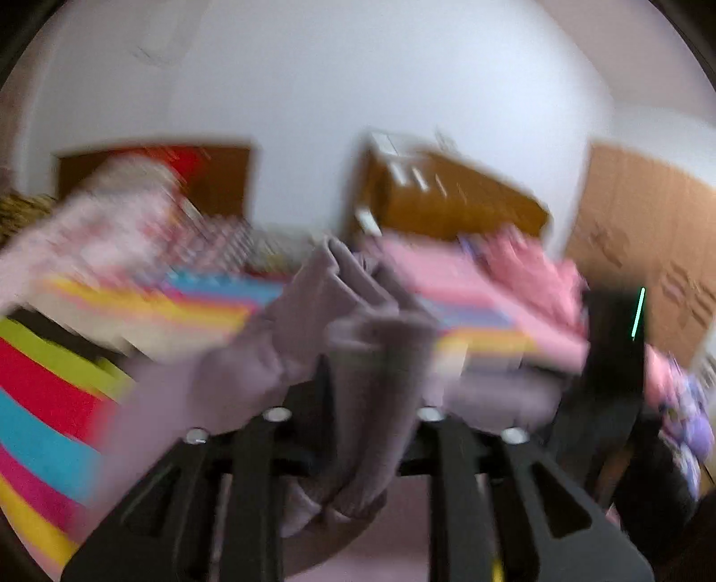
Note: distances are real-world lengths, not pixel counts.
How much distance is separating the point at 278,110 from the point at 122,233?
41.14 inches

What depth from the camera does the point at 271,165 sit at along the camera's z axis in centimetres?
139.3

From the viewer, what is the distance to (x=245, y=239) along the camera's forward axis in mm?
1302

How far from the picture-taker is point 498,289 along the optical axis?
1219 mm

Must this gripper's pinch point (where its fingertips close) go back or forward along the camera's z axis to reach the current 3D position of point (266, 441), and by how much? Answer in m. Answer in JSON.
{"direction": "back", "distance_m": 0.058}

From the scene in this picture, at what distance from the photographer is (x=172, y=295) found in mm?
404

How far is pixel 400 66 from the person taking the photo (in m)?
1.27

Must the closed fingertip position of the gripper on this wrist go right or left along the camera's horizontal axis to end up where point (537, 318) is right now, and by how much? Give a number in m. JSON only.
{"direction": "right", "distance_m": 0.778}

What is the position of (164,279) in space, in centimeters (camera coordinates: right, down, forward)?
(-36.9, -3.2, 44.0)

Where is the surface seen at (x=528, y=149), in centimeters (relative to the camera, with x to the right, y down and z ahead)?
(144.2, -123.6, 176.1)

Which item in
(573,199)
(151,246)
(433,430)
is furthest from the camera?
(573,199)

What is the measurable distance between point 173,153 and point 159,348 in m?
1.34

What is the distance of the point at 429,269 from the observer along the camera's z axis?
1.23 m

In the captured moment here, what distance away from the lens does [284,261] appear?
4.096 ft

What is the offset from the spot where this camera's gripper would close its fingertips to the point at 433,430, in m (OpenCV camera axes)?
(0.025, 0.008, -0.052)

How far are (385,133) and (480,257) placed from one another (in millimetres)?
959

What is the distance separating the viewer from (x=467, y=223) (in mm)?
1723

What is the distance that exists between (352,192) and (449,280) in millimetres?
839

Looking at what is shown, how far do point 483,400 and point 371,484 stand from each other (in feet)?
0.31

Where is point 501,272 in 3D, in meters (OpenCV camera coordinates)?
(0.726, -0.117, 1.252)

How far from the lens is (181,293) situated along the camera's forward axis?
16.47 inches

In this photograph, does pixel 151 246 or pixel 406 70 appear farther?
pixel 406 70

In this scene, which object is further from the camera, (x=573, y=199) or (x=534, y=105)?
(x=573, y=199)

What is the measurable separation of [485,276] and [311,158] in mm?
1174

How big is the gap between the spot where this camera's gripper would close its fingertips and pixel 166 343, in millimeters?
312

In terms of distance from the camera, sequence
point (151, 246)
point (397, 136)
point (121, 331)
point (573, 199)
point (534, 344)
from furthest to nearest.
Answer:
point (573, 199) → point (397, 136) → point (151, 246) → point (534, 344) → point (121, 331)

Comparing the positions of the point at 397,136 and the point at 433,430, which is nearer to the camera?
the point at 433,430
